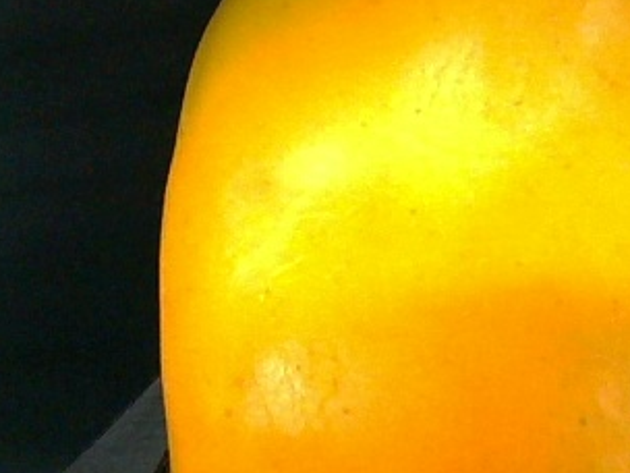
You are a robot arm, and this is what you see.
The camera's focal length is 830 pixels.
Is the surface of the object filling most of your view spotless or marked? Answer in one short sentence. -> It is marked with small dark specks and some pale patches.
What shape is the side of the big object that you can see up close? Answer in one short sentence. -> It is rounded, with a smoothly curving left edge.
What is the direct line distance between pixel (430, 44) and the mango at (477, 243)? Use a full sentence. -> The segment joining pixel (430, 44) and the mango at (477, 243) has a length of 1.6 cm.
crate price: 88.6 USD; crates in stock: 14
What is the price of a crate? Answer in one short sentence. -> A crate costs 88.6 USD.
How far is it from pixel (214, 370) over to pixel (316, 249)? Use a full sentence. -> A string stretched from pixel (214, 370) to pixel (316, 249) would measure 1.3 cm.
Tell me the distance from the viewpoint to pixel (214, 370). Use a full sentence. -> Pixel (214, 370) lies at roughly 6.7 cm from the camera.
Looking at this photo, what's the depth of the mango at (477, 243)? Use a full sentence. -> From the viewpoint of this photo, the mango at (477, 243) is 6.3 cm away.
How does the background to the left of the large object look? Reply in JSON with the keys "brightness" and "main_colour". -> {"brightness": "dark", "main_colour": "black"}
